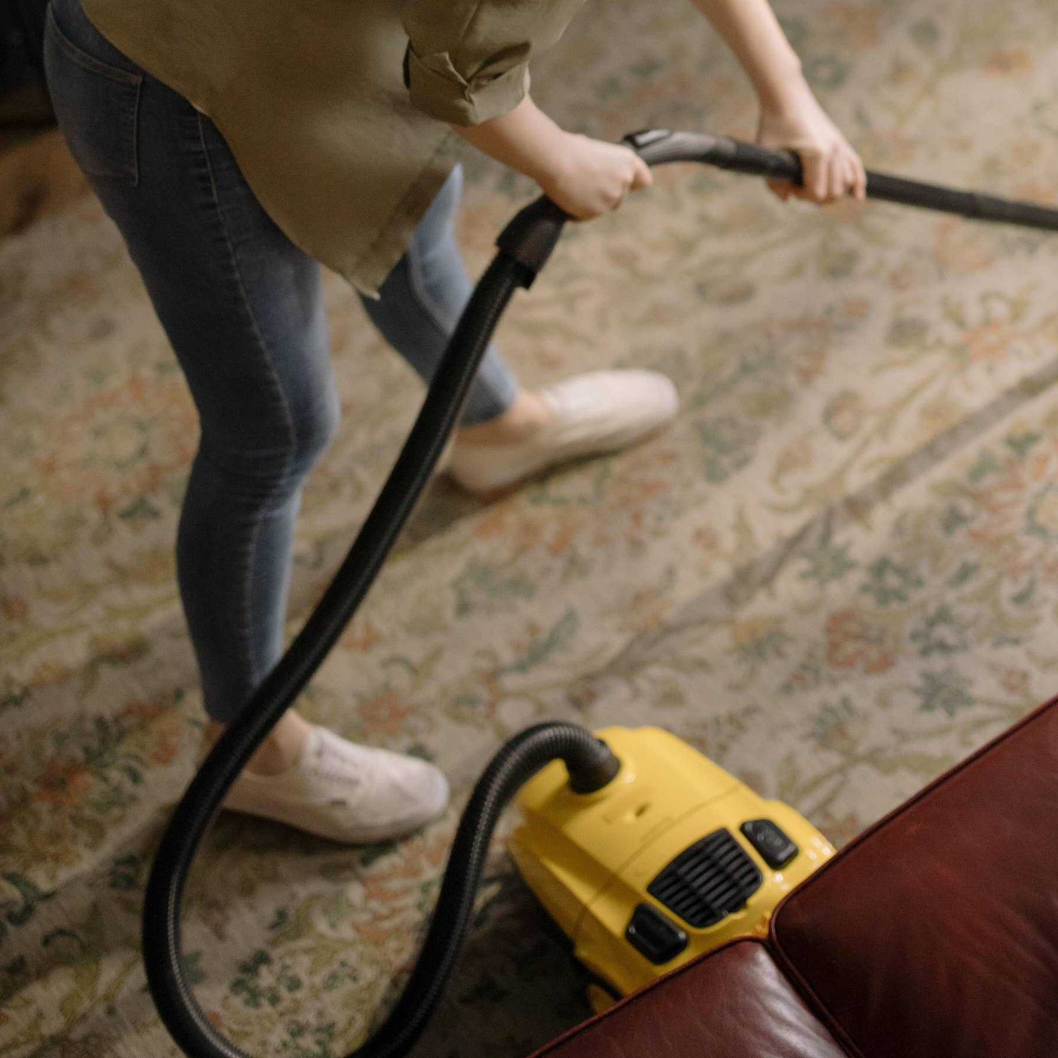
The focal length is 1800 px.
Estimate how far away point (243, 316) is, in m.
1.488
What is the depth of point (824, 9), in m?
2.502
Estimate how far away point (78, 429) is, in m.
2.165
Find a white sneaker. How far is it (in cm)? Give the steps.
Pixel: (572, 428)
Edge pixels: (453, 478), (673, 385)
Size in the image = sqrt((673 - 453)^2 + (478 - 385)^2) = 239 px
Real size ≈ 27.6 cm
Distance = focal length * real size / size in the image = 1800 * 27.6 / 239 = 207.9 cm
